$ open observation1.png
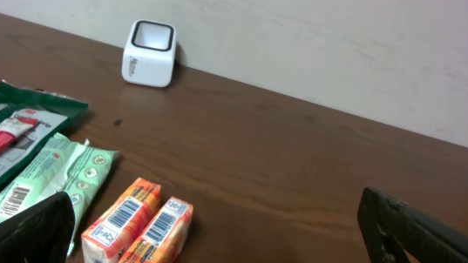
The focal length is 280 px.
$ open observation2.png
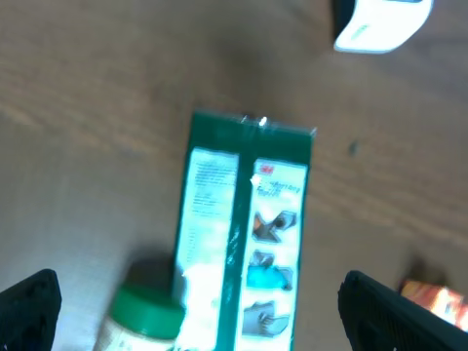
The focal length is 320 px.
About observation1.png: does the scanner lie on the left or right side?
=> left
